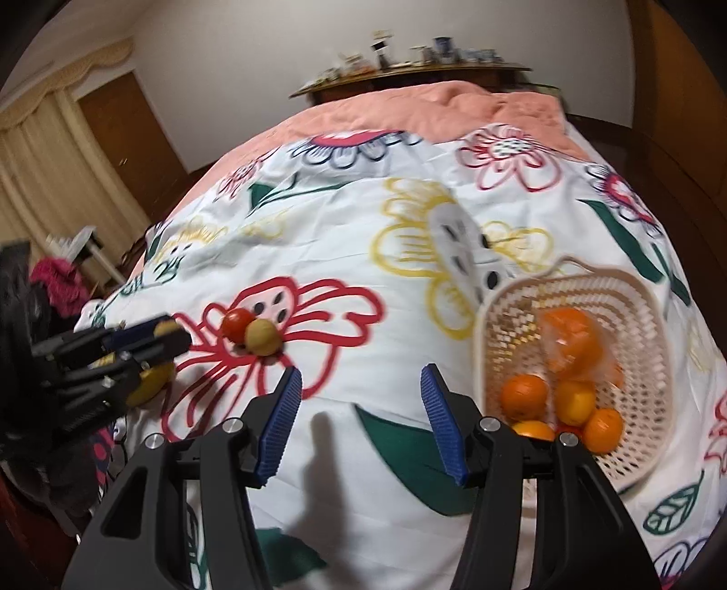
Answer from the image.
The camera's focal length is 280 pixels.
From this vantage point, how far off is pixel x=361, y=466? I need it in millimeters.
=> 110 millimeters.
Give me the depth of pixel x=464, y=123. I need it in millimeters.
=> 498 millimeters.
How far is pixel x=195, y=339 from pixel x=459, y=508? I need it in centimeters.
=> 23.4 centimeters.
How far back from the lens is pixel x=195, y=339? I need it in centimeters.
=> 21.3 centimeters.
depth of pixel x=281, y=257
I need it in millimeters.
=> 250 millimeters.
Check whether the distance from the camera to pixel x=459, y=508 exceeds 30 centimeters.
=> No.
